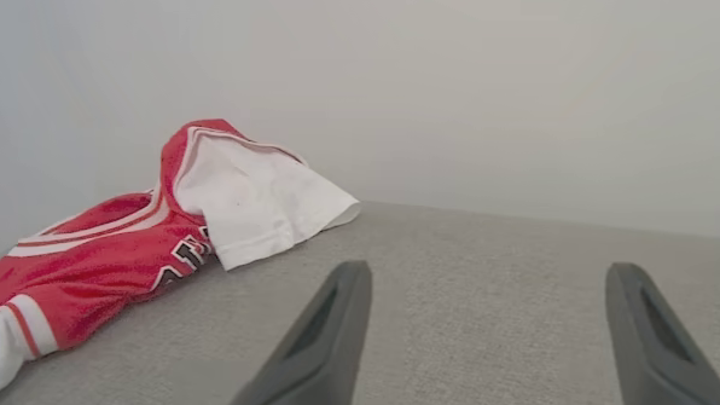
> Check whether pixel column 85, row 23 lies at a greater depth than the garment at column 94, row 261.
Yep.
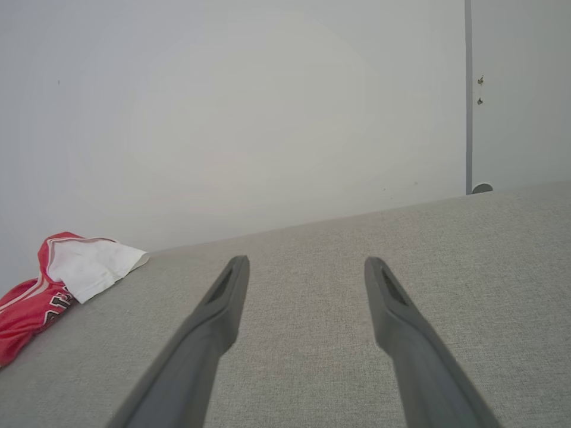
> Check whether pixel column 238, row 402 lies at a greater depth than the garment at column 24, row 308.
Nope.
